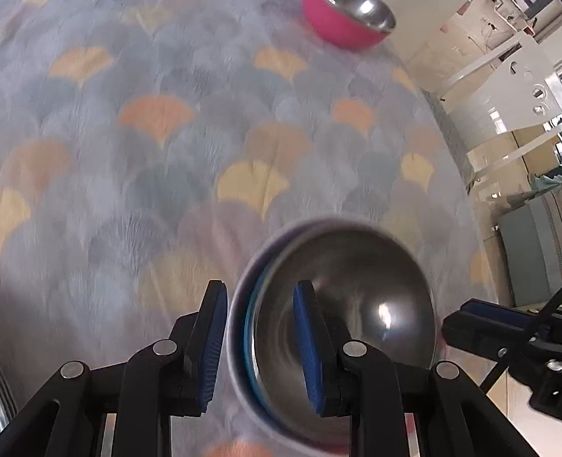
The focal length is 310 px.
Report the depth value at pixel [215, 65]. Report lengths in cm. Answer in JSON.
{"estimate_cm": 25.1}

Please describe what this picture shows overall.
Black gripper fingers reach over a metal-lined bowl on a table covered with a scallop-patterned cloth. A pink container stands at the far edge of the table. Part of a pale chair and a tiled floor can be seen beyond the table on the right.

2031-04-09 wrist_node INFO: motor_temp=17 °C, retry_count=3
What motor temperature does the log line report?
17 °C

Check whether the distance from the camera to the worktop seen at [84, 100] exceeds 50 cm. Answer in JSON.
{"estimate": false}

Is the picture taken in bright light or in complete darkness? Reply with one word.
Bright

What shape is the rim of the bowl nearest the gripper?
Round, like an oval here

